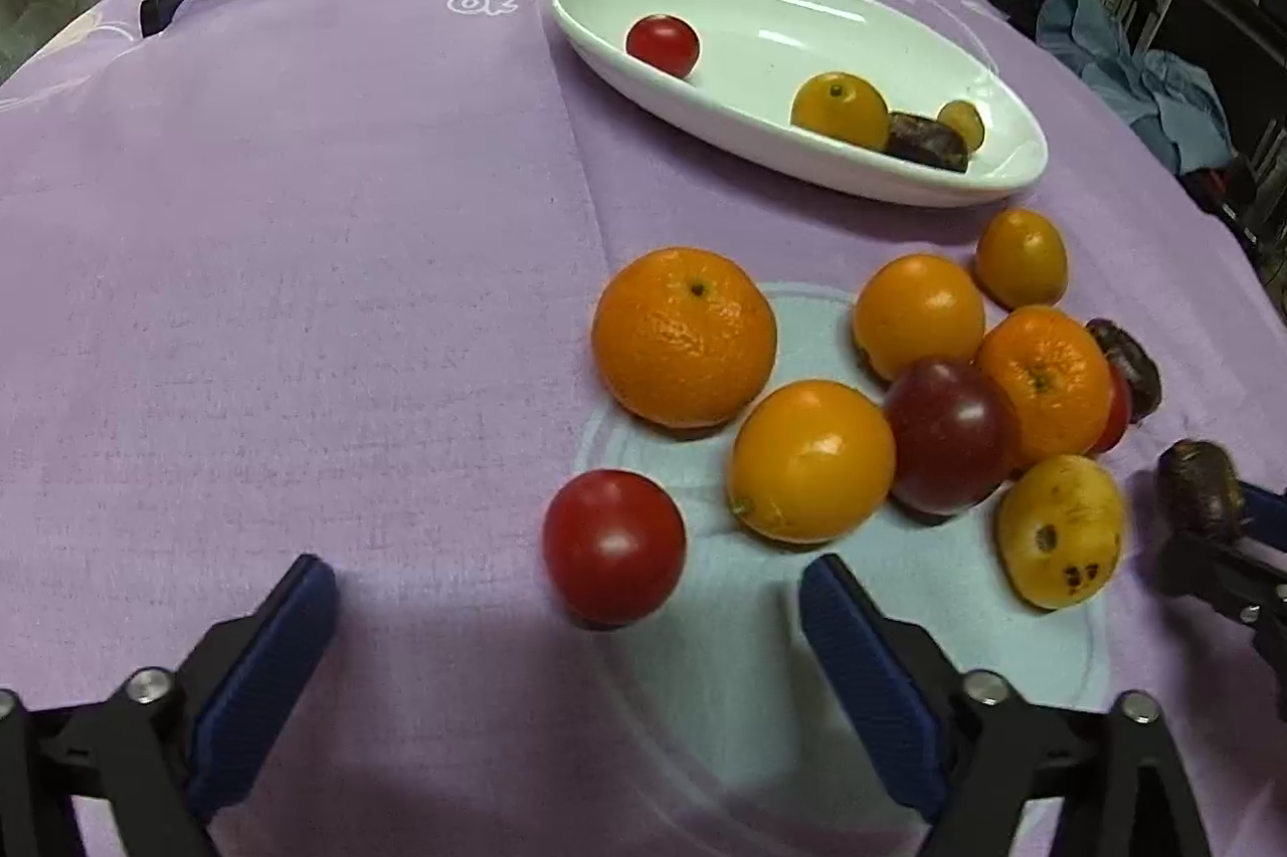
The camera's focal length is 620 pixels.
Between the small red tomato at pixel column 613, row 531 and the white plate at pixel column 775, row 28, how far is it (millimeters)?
I'd say 328 mm.

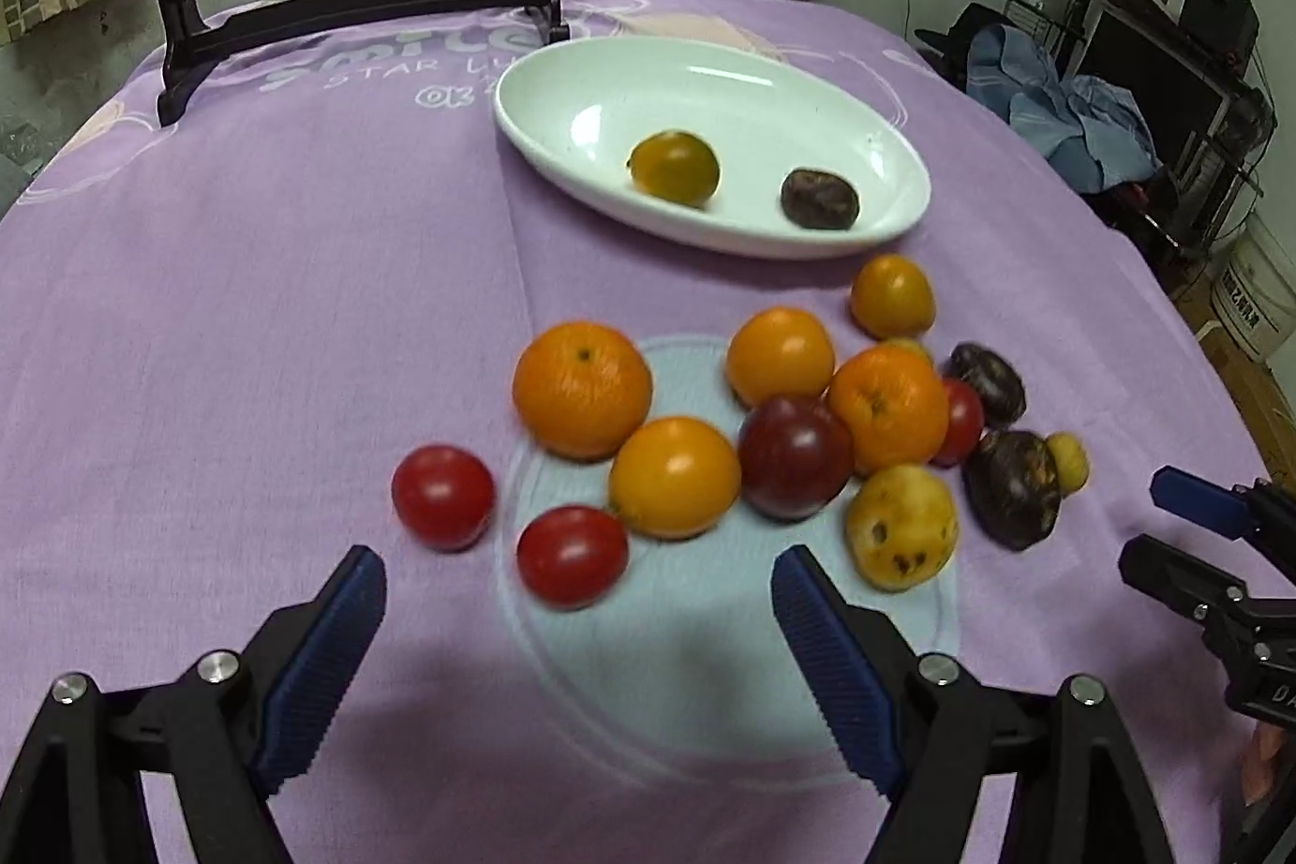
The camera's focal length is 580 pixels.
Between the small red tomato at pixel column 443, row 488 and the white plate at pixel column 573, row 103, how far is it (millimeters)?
I'd say 275 mm.

